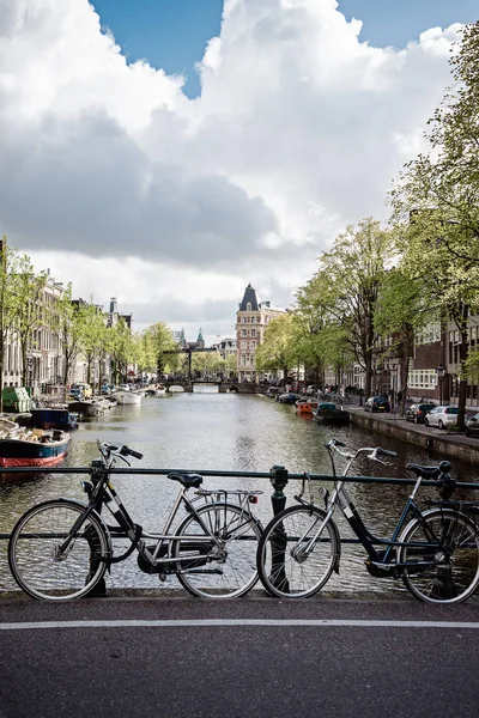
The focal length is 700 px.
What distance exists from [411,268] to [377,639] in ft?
82.8

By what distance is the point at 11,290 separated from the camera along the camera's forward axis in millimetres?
48188

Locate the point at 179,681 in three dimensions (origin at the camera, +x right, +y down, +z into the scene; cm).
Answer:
(-38, 205, 447)

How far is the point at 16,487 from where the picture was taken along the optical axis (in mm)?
21156

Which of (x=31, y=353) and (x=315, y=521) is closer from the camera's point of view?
(x=315, y=521)

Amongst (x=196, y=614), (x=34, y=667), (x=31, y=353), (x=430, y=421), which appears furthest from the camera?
(x=31, y=353)

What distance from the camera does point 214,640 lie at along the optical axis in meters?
5.14

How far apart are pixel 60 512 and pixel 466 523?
12.3ft

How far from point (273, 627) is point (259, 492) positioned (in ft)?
4.25

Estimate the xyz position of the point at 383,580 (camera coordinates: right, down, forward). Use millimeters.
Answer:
(2398, 3692, 11672)

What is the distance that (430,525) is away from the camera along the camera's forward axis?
657cm

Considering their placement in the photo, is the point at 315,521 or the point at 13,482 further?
the point at 13,482

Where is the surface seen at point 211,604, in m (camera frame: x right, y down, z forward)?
(-0.24, 2.12, 6.05)

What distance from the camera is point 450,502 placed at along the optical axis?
656 cm

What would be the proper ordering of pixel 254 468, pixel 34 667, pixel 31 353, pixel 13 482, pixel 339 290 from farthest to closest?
1. pixel 31 353
2. pixel 339 290
3. pixel 254 468
4. pixel 13 482
5. pixel 34 667

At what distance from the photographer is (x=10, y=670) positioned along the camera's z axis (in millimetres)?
4566

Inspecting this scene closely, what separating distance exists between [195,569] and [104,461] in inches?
53.9

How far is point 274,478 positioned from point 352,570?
6.51 metres

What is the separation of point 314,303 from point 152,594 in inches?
2208

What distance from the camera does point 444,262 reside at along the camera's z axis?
28.0 metres

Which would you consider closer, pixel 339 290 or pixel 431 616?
pixel 431 616

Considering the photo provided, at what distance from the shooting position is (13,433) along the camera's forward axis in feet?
86.2

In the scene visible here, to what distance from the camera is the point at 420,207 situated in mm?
30828
